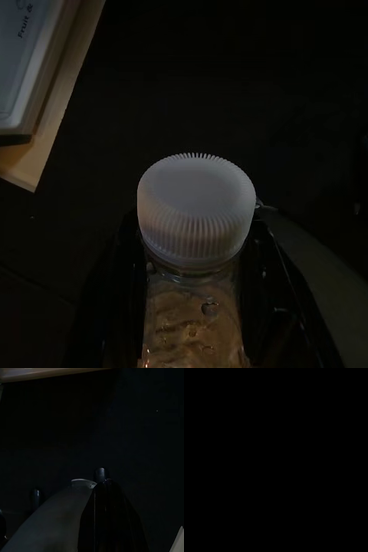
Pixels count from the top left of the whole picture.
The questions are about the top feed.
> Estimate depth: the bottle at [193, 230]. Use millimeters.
About 68 mm.
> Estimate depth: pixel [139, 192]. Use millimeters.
About 75 mm.
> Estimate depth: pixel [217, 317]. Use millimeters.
About 83 mm.
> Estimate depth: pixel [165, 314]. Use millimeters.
About 82 mm.
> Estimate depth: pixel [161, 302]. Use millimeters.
About 81 mm.
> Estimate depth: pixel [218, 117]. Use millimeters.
About 566 mm.
